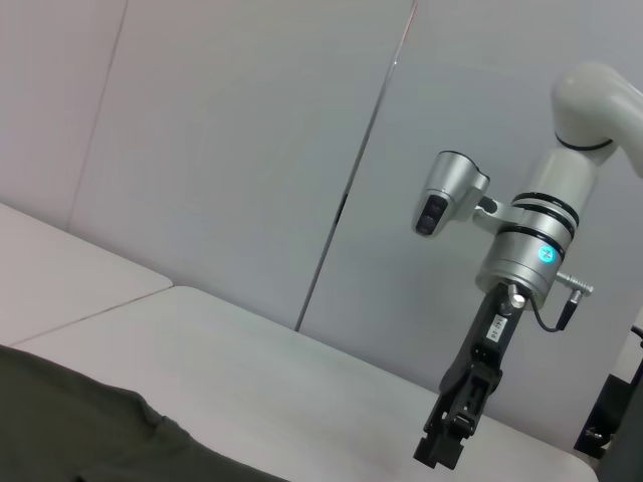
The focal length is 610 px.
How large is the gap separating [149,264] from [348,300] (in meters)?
0.293

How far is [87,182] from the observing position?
88.7 centimetres

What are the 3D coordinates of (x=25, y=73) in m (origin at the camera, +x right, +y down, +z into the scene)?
(-0.412, -0.245, 0.882)

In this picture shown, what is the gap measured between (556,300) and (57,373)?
1.873 ft

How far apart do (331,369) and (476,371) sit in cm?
30.6

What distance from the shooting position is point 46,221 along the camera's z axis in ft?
2.990

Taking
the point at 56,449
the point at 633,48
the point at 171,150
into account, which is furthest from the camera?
the point at 171,150

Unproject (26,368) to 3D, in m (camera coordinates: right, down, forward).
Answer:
(-0.239, 0.102, 0.513)

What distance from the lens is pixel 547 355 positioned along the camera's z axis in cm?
77.5

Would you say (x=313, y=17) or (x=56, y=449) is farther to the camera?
(x=313, y=17)

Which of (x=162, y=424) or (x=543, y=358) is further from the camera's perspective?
(x=543, y=358)

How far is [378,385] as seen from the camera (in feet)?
2.468

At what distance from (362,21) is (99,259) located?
1.537ft

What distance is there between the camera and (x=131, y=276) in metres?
0.820

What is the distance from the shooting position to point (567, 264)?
2.477ft

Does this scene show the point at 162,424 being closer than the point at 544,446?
Yes

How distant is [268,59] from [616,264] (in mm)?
503

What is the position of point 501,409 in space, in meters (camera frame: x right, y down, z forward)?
(0.241, 0.212, 0.794)

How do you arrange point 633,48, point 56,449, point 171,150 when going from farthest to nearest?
point 171,150 > point 633,48 > point 56,449

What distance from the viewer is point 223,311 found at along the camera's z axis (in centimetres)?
81.4

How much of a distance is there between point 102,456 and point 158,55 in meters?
0.572

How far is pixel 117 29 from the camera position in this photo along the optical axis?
2.768ft

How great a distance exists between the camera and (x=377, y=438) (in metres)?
0.620
